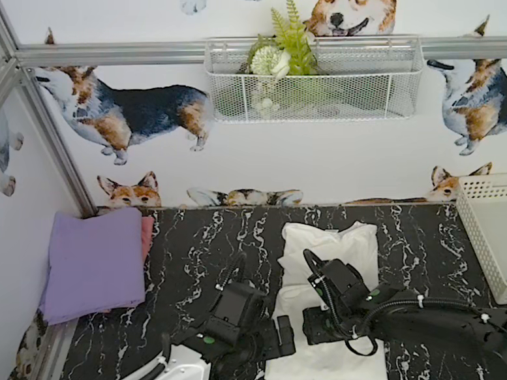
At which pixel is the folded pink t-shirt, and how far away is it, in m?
(147, 222), 1.186 m
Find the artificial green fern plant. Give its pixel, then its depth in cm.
(285, 50), 83.4 cm
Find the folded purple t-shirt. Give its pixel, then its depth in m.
(96, 264), 1.071 m
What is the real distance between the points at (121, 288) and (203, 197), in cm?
33.2
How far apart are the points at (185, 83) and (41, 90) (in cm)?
29.8
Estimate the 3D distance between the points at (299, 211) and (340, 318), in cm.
54.0
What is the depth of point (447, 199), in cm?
128.2
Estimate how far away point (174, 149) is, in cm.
114.2
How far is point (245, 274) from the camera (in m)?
1.111
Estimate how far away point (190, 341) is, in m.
0.637
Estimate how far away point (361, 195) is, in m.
1.278
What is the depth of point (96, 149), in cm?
113.4
